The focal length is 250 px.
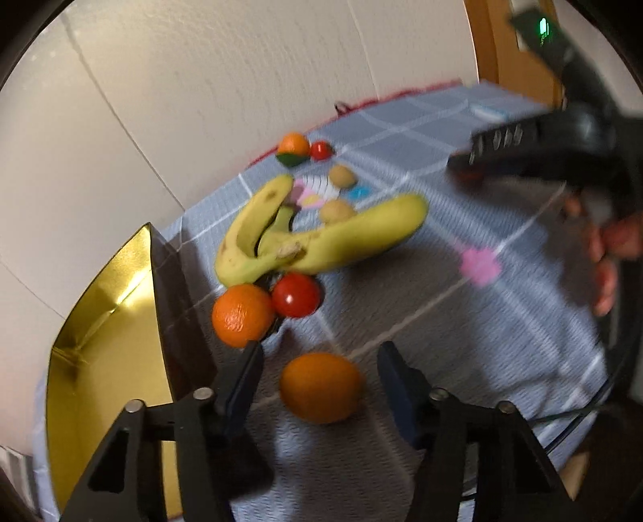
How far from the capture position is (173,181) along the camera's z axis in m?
0.315

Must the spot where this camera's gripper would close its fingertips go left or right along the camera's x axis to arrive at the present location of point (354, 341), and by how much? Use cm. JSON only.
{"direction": "right", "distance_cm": 2.1}

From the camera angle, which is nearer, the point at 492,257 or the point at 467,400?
the point at 467,400

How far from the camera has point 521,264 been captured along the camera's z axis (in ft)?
0.415

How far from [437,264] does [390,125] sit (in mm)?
249

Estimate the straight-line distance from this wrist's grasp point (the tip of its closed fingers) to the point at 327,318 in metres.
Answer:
0.026

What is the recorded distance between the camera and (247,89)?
0.272 meters

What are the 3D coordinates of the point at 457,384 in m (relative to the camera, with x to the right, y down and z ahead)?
(0.072, 0.054, 0.106)

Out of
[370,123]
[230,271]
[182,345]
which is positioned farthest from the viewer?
[370,123]

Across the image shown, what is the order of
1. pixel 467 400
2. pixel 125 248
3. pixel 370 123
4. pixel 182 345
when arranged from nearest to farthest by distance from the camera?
1. pixel 467 400
2. pixel 182 345
3. pixel 125 248
4. pixel 370 123

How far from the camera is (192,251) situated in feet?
0.822

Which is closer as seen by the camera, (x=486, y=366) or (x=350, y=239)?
(x=486, y=366)

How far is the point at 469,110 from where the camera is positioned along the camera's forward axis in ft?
0.878

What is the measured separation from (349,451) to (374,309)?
84 millimetres

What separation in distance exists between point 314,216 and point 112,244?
367 mm

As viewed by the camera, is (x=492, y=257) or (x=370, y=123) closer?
(x=492, y=257)

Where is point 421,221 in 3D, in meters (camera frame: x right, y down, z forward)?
(0.071, -0.040, 0.157)

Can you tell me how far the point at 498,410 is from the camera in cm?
5.8

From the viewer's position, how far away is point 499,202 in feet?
0.526

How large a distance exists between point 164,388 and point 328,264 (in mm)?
164

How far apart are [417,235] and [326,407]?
132mm

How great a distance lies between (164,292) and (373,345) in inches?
5.80

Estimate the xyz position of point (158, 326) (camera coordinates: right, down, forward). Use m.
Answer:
(-0.092, 0.027, 0.119)

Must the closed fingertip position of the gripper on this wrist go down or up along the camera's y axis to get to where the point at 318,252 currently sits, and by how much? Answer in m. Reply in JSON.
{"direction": "up", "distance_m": 0.051}

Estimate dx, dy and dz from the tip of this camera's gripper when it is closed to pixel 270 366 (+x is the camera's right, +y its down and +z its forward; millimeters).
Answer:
(-30, 19, 16)

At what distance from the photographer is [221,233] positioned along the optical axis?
0.249 metres

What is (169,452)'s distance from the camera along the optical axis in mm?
124
